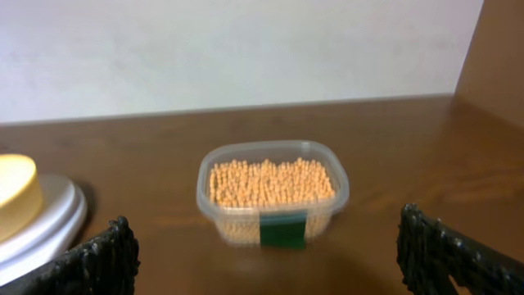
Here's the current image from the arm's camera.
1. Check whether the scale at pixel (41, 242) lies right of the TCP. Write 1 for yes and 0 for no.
0
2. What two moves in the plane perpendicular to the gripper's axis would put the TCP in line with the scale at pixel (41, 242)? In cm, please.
Move 22.9cm left and 13.4cm down.
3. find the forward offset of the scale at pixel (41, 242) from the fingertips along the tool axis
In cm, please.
The scale at pixel (41, 242) is 13.5cm ahead.
